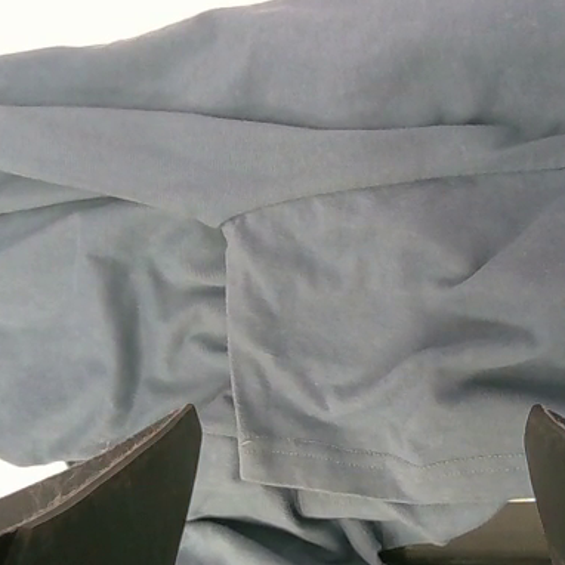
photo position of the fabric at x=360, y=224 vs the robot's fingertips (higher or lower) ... higher
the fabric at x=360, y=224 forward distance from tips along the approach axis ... 102 mm
